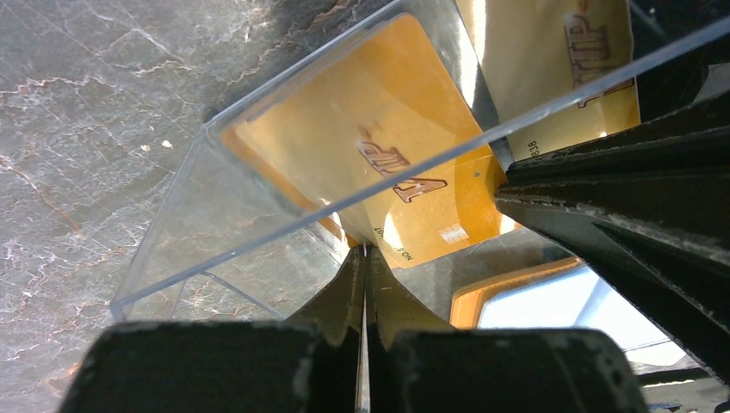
1. How far into the scene is the surface at (393,35), counting from the camera? Use cm.
9.6 cm
2. How far off is the surface at (539,269) from whoever took this picture? Use cm.
16.6 cm
3. Do you think the surface at (347,269) or the surface at (638,177) is closer to the camera?
the surface at (638,177)
4. For the log: distance between the surface at (539,269) and the surface at (398,195)? Use cm.
8.4 cm
5. Range to the surface at (212,207)? Use cm.
13.7 cm
6. What's the camera depth reading for the surface at (398,195)? Use cm.
12.6 cm
